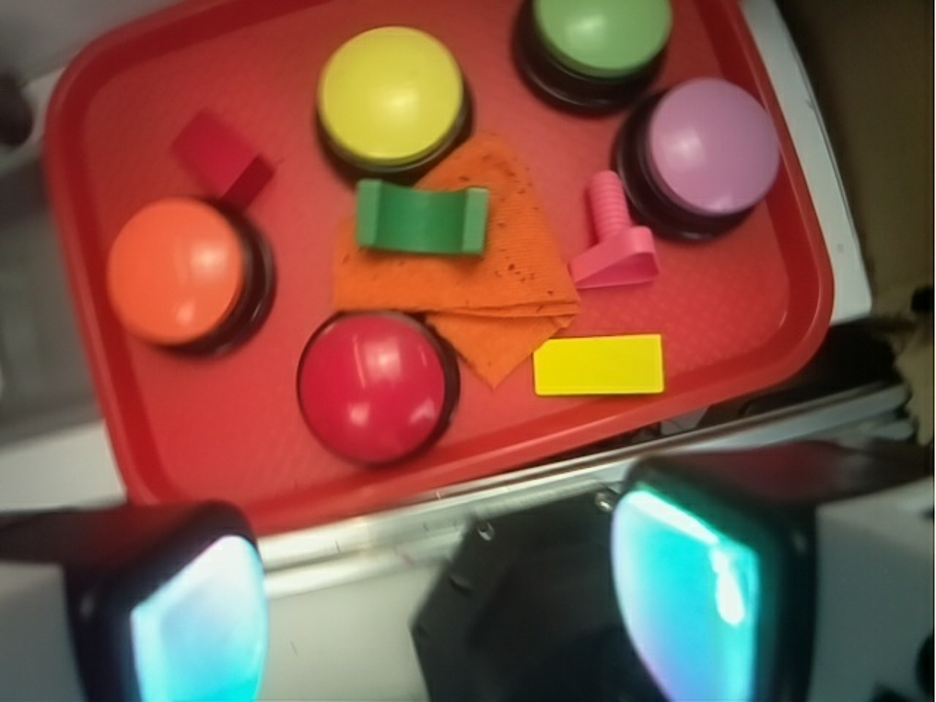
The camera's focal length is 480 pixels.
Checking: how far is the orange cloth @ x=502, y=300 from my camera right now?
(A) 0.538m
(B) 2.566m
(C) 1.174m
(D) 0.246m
D
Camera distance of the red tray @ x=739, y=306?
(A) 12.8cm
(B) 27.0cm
B
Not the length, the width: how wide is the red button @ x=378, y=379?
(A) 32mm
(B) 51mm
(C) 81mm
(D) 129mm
C
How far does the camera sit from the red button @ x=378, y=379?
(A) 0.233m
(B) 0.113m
A
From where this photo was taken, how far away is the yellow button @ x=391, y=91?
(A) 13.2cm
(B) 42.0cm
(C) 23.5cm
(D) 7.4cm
C
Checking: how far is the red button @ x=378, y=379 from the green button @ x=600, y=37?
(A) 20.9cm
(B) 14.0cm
A
